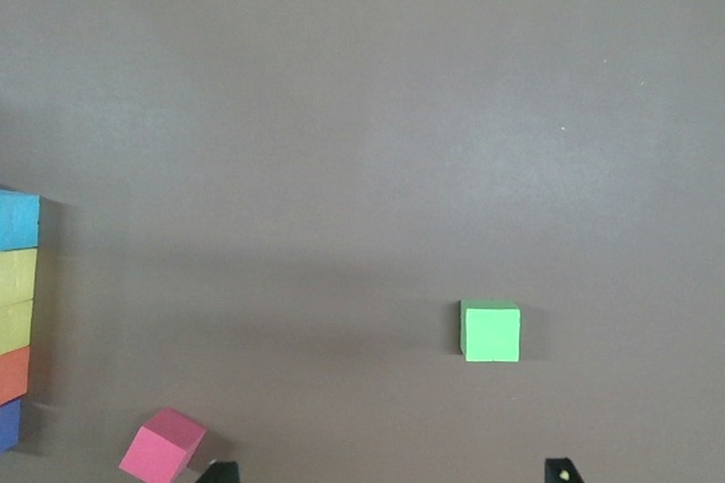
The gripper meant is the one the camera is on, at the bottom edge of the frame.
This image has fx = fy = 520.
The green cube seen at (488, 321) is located 410mm from the end effector's fingertips.
